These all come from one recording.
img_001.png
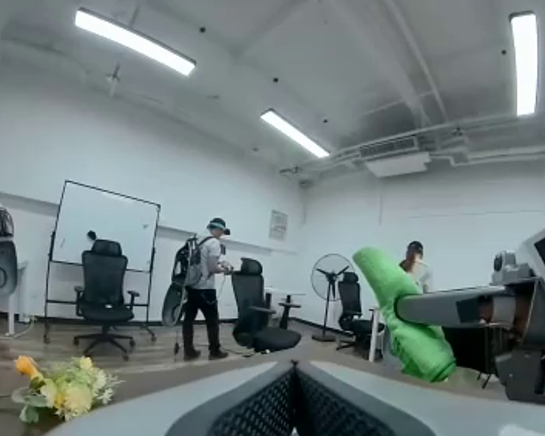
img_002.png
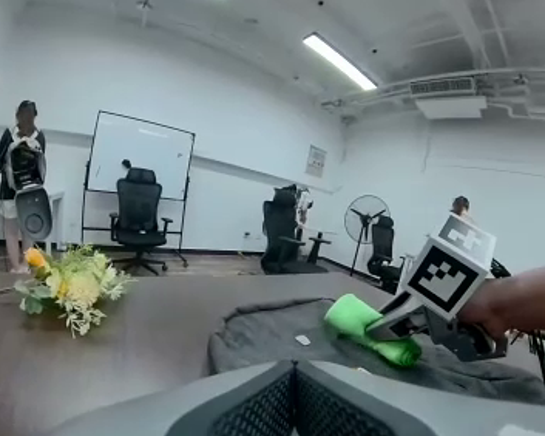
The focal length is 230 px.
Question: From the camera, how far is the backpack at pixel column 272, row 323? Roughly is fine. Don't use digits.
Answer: One foot

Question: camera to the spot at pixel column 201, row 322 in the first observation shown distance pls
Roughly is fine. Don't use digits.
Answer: Eleven feet

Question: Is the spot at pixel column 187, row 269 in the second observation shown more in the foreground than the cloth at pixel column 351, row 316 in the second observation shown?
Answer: Nope

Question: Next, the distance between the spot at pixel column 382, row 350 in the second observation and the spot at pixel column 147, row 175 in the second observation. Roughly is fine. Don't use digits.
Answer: Nine feet

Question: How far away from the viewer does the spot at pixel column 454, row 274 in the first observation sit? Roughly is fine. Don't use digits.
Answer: Nine feet

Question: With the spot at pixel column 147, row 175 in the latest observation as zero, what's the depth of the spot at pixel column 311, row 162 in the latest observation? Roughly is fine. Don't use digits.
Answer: Six feet

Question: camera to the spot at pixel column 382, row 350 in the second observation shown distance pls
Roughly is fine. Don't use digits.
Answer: One foot

